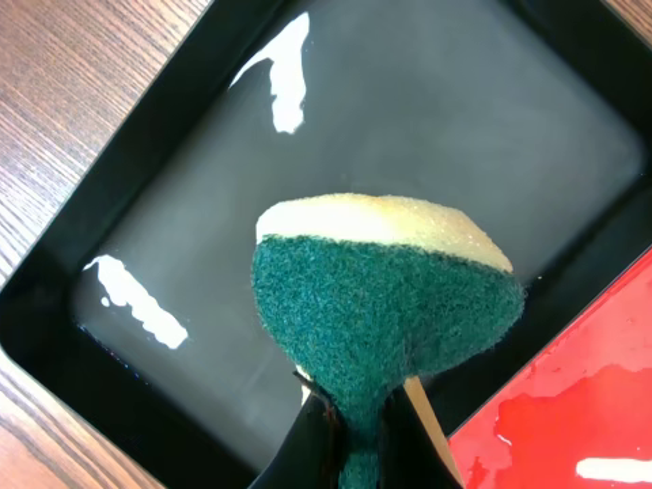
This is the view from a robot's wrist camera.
Q1. From the camera's point of view, is point (443, 185) or point (152, 368) farther away? Answer in a sentence.
A1. Of point (152, 368) and point (443, 185), the camera is farther from point (152, 368).

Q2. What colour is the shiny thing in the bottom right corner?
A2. It's red.

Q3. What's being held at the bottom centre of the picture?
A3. It's a scouring sponge, pinched in the gripper.

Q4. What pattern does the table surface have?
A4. streaky wood grain

Q5. How far away from the viewer does the black tray at (470, 122) sit in cm? Answer in a sentence.
A5. The estimated depth of the black tray at (470, 122) from the camera is 19.7 cm.

